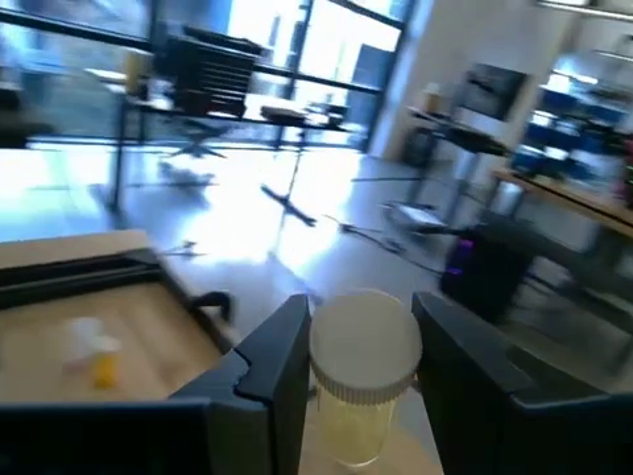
- Find the depth of the pale yellow bottle @ 358,376.
- 0.09 m
- Looking at this photo, what's the depth of the surface at 174,71?
- 2.08 m
- Now find how far the pale yellow bottle @ 358,376 is from the surface at 384,206.
- 4.10 m
